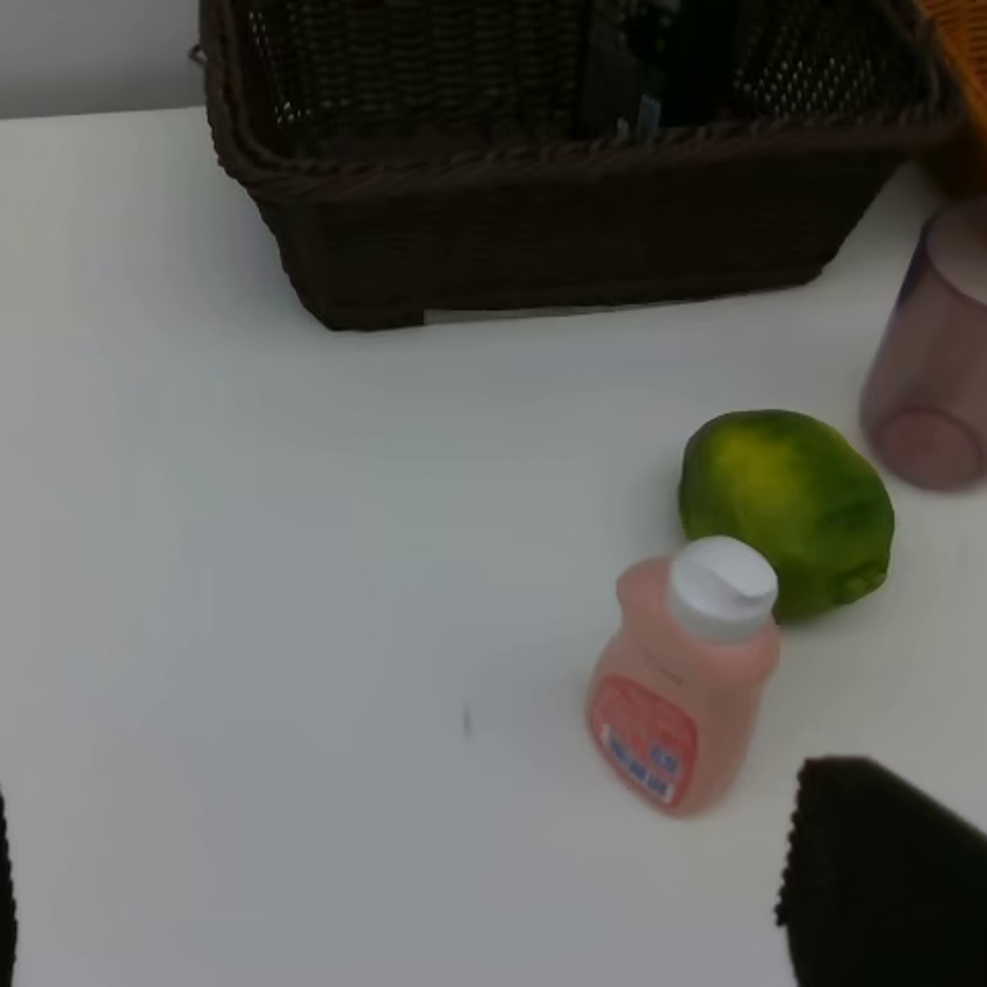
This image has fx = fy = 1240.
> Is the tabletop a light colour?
Yes, it's white.
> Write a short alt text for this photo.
A few household items and a dark woven basket sit on a white surface, seen from a gripper's camera.
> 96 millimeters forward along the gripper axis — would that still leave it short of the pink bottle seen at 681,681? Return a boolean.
True
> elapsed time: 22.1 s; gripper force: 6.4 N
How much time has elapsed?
22.1 s
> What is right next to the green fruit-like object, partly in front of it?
A pink bottle with a white cap.
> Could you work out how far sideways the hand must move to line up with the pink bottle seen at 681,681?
Right by 88 millimeters.
